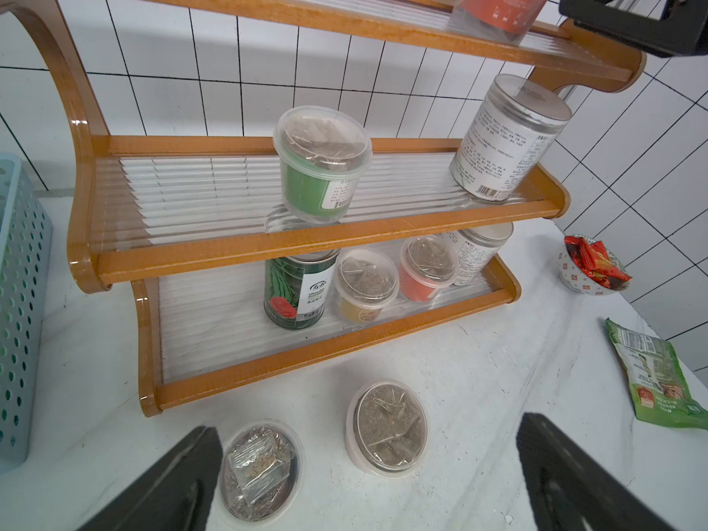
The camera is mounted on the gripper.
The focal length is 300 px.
The estimated depth of the spot at pixel (258, 314) from the camera is 36 centimeters.
The actual distance between the spot at pixel (258, 314) and the spot at pixel (442, 229) is close to 23 centimeters.
Measured from the camera, the spot at pixel (442, 229) is 30 centimeters away.
